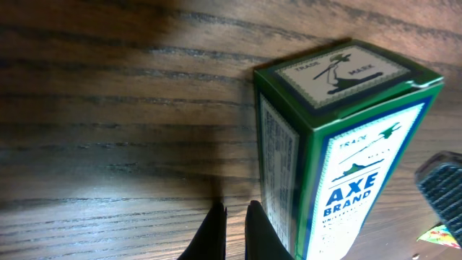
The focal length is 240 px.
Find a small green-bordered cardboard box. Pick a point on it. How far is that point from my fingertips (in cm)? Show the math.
Where the fingertips would meet: at (229, 213), depth ≈ 9.5 cm
Small green-bordered cardboard box: at (345, 97), depth ≈ 4.7 cm
Forward = object depth - fingertip depth = 4.7 - 9.5 = -4.8 cm
Right of the fingertips ≈ 2.4 cm
Down from the fingertips ≈ -4.0 cm
Straight-line distance = √(forward² + right² + down²) = √((-4.8)² + 2.4² + (-4.0)²) = 6.7 cm
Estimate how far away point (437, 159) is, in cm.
8.6
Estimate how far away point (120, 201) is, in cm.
7.3
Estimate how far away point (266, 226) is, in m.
0.071
